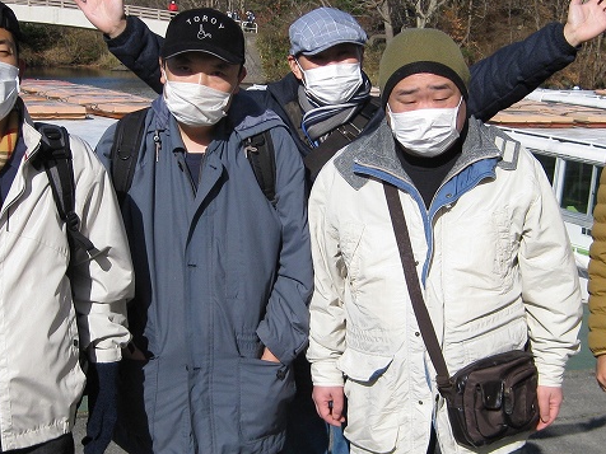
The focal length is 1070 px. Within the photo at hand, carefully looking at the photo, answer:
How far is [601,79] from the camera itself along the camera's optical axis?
4079cm

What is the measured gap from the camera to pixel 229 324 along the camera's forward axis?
3216mm

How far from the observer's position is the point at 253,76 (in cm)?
3788

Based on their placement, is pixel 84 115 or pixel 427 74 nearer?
pixel 427 74

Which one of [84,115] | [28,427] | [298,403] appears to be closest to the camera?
[28,427]

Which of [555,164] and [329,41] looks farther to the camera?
[555,164]

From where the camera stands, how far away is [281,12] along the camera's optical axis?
148ft

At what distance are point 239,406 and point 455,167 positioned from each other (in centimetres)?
96

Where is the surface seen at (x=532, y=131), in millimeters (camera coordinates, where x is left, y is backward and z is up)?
(-2715, -12531, 1128)

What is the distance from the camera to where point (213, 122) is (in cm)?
331

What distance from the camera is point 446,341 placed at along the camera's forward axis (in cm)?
307

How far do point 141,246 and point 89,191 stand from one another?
35cm

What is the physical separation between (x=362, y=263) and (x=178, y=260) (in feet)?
1.81

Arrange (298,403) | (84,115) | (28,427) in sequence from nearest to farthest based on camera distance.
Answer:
(28,427)
(298,403)
(84,115)

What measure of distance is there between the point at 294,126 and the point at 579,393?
3.40 m

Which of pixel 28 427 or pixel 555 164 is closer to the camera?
pixel 28 427

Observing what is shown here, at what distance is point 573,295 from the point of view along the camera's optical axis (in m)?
3.15

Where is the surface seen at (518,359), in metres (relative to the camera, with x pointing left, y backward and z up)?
(-0.63, -3.07, -0.38)

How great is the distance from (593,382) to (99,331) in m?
4.47

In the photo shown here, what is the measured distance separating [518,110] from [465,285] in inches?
455

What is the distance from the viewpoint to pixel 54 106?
11529 millimetres

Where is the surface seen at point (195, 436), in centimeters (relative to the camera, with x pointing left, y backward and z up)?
(32, -319, -63)

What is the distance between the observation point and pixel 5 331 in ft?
9.30
